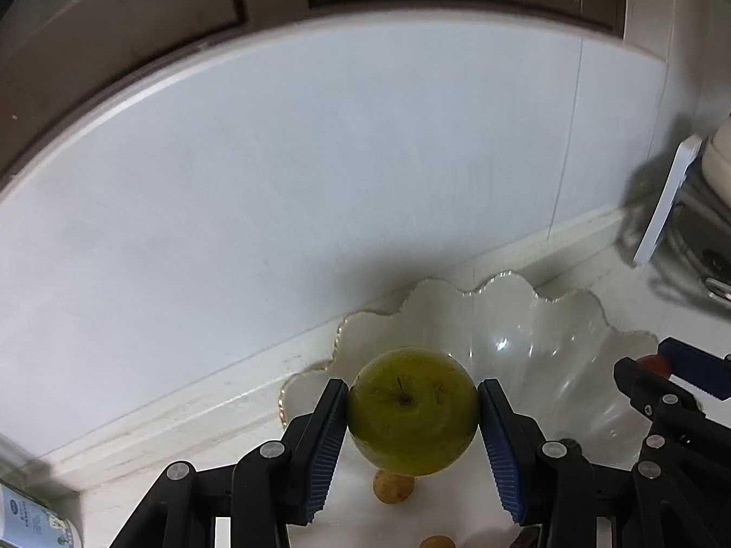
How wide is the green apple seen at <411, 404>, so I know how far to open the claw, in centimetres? around 4.4 cm
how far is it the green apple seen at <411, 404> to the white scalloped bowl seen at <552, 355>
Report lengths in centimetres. around 17.9 cm
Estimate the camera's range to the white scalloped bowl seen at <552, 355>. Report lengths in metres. around 0.242 m
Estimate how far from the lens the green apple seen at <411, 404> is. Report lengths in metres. around 0.101 m
